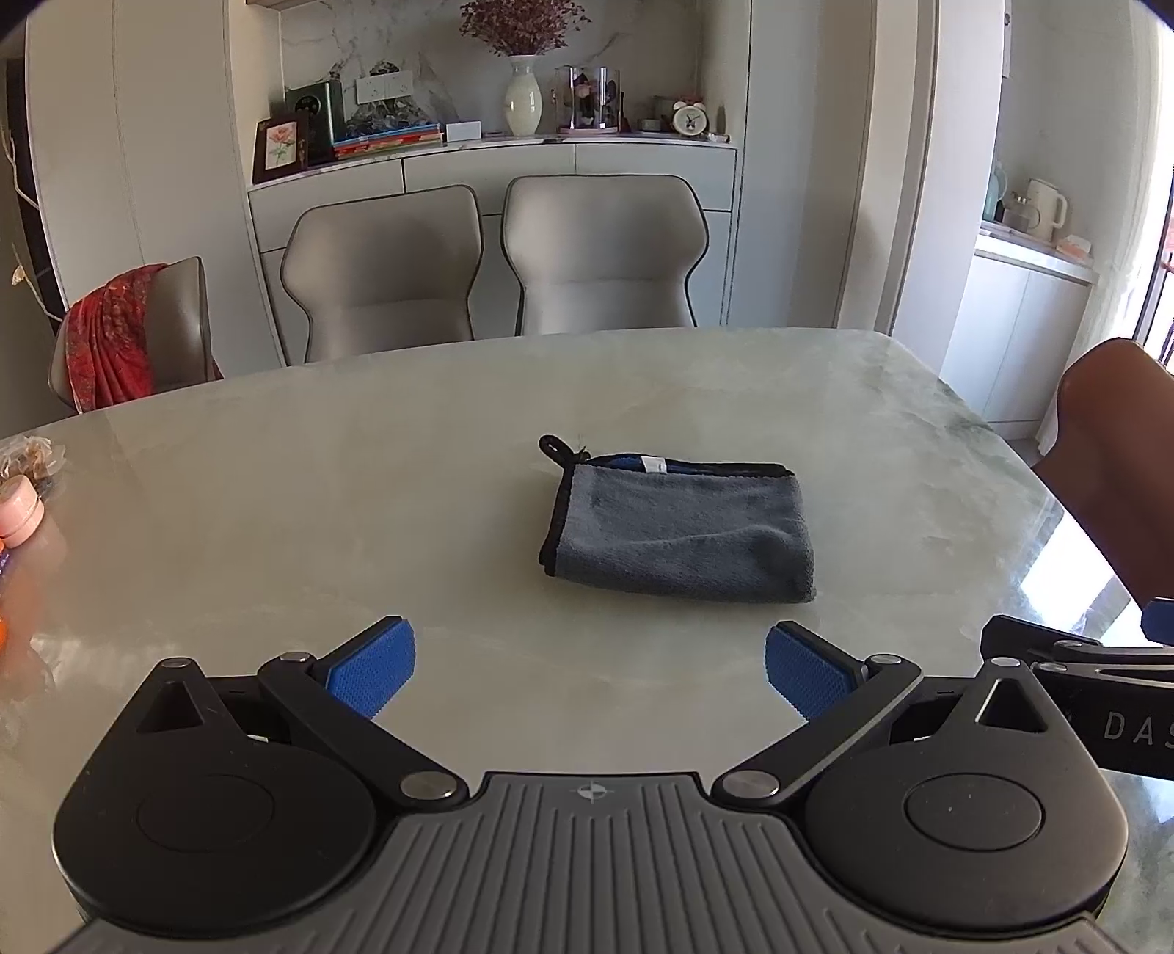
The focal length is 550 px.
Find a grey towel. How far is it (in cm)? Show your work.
Pixel: (682, 531)
Edges: (553, 509), (810, 542)
Size in the image = sqrt((810 - 553)^2 + (542 - 509)^2) = 259 px
True size: about 19.4 cm
Depth = focal length * true size / size in the image = 550 * 19.4 / 259 = 41.2 cm
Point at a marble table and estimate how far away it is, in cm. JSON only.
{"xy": [293, 514], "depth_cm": 44.8}
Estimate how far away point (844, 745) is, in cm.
6.7
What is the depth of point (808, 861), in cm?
4.7
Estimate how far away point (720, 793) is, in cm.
6.1
